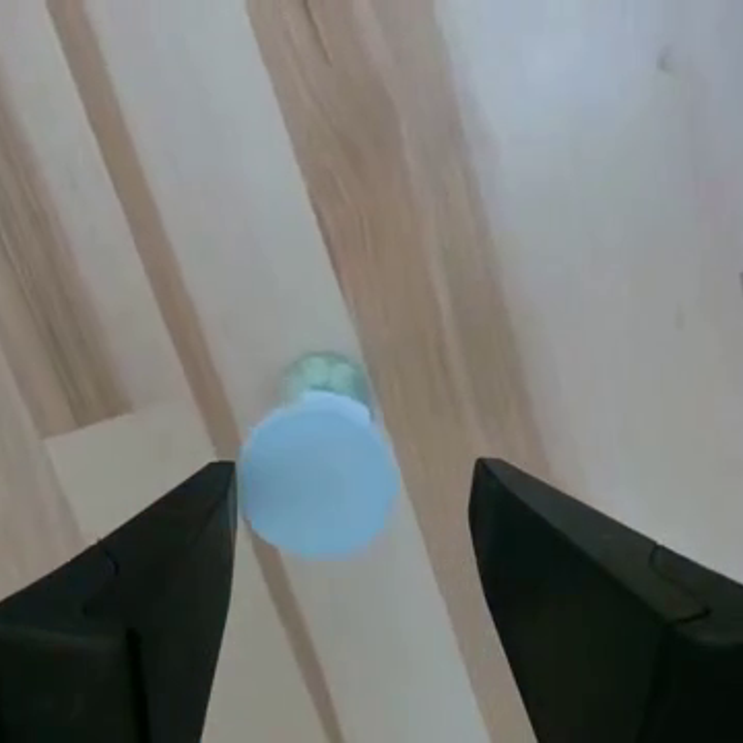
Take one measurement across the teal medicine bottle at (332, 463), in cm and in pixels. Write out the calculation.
Actual size ≈ 2.5 cm
Endpoints: (257, 425), (397, 496)
Apparent size = √((397 − 257)² + (496 − 425)²) = 157 px
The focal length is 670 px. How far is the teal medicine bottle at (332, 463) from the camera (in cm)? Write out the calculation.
Depth = focal length × actual size / apparent size = 670 × 2.5 / 157 = 10.7 cm
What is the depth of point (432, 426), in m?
0.168
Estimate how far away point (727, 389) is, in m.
0.160
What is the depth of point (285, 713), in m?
0.191
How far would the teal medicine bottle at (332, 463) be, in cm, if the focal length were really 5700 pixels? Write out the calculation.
Depth = focal length × actual size / apparent size = 5700 × 2.5 / 157 = 90.8 cm
